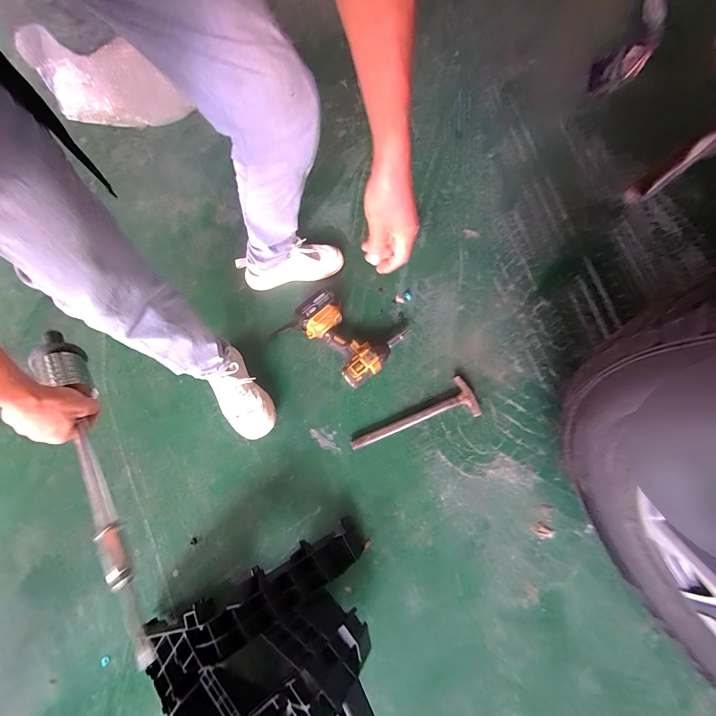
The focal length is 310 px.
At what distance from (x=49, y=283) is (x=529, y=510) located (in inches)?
33.19

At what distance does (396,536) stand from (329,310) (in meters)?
0.517

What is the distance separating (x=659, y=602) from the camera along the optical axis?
48.9cm

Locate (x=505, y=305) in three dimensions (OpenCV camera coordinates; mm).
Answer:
(389, -139, 818)

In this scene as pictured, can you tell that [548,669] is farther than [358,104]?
No

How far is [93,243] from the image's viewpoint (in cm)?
33.8

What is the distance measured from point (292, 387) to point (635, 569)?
0.726 meters

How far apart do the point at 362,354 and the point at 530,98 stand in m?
1.153

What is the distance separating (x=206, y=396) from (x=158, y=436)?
0.142 m

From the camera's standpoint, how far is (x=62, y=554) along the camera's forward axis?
675mm

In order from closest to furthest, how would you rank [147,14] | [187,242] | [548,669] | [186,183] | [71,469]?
1. [147,14]
2. [548,669]
3. [71,469]
4. [187,242]
5. [186,183]

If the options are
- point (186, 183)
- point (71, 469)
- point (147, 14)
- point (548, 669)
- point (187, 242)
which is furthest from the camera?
point (186, 183)

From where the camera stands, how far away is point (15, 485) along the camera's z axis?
2.391 ft

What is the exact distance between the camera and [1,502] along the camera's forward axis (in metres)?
0.719

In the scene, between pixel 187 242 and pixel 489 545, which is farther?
pixel 187 242

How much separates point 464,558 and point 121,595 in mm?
697

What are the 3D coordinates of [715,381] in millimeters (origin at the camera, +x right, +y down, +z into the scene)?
(342, 22, 296)

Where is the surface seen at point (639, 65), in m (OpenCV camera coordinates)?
(0.317, -0.329, 0.348)

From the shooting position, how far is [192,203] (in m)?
1.043

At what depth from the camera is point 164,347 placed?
1.653 ft

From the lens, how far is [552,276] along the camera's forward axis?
2.687 ft

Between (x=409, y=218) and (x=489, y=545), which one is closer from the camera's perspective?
(x=409, y=218)

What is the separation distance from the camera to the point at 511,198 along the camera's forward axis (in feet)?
3.035
